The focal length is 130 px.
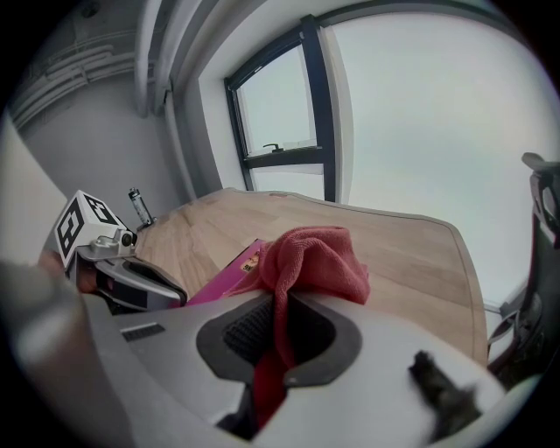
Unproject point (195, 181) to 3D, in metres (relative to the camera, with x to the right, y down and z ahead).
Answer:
(-1.142, -0.557, 1.531)

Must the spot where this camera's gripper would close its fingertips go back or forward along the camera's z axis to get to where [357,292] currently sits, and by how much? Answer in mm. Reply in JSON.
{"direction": "back", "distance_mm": 22}

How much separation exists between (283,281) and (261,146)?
1287 mm

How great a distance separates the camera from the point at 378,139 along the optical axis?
0.533 meters

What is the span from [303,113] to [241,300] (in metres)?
1.034

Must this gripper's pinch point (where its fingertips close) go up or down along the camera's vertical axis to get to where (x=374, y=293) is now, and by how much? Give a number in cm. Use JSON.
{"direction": "down", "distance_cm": 5.0}

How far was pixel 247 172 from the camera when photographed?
1335mm

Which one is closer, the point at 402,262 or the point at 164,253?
the point at 402,262

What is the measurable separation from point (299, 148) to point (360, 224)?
73.1 centimetres

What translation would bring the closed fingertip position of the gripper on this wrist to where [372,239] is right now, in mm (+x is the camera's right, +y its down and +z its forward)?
(207, -18, 151)

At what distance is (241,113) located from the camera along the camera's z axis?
3.354 feet

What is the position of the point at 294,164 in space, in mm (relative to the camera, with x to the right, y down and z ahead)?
(95, -441, 927)

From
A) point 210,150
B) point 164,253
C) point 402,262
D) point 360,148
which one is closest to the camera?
point 402,262

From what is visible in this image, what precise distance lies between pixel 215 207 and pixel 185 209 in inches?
11.92

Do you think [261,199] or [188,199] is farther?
[188,199]

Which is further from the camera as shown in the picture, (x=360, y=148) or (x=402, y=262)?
(x=360, y=148)

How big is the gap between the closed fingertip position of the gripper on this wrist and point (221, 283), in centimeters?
7.0

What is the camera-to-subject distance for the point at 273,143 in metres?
1.015

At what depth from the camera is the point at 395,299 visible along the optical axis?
0.452 ft

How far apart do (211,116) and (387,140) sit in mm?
1357

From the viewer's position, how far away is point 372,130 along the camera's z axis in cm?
53.1

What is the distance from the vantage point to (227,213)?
0.535 meters

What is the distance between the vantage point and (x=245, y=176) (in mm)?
1338

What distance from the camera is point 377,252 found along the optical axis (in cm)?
22.3

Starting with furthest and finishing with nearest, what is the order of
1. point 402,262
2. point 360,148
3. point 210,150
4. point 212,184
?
point 212,184
point 210,150
point 360,148
point 402,262

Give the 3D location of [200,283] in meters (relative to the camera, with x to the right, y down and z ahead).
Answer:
(-0.160, 0.120, 0.225)

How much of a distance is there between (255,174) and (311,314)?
4.724ft
